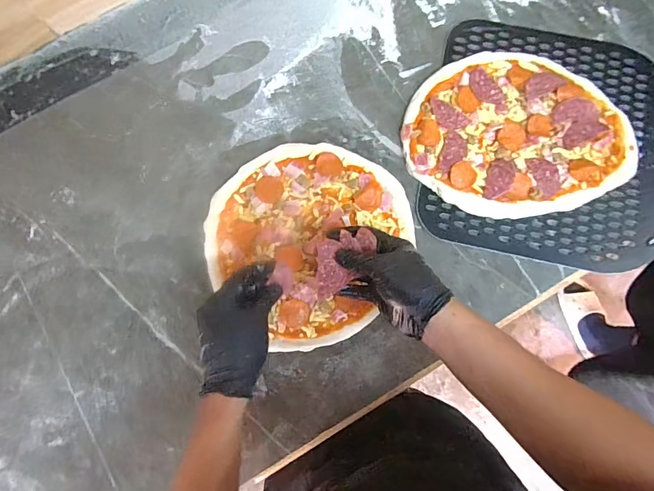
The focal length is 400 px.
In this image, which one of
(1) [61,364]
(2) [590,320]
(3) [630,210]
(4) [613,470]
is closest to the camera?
(4) [613,470]

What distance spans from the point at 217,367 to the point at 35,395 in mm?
310

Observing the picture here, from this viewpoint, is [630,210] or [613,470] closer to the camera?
[613,470]

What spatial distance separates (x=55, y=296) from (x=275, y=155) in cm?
36.2

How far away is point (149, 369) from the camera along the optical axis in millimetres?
524

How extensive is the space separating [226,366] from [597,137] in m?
0.576

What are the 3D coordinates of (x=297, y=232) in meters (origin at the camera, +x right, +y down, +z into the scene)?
(-0.041, -0.018, 0.552)

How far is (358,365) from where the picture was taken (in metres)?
0.536

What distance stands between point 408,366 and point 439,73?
0.423 meters

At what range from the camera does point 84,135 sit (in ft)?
1.938

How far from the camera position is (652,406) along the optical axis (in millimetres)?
775

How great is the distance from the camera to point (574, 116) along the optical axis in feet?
1.921

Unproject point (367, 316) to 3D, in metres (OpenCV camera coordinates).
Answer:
(0.053, 0.094, 0.536)

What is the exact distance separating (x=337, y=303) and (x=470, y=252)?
7.79 inches

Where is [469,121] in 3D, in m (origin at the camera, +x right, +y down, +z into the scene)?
(0.204, -0.179, 0.589)

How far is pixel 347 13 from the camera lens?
2.060 ft

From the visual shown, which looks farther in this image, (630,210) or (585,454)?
(630,210)

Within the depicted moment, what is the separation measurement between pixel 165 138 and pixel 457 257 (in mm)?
452

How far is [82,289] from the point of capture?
54.3 cm

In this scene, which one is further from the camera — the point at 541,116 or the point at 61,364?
the point at 541,116

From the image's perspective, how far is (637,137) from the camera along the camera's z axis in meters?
0.609

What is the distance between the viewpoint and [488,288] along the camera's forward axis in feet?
1.834

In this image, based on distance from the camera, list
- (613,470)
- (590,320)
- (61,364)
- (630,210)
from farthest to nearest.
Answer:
(590,320), (630,210), (61,364), (613,470)
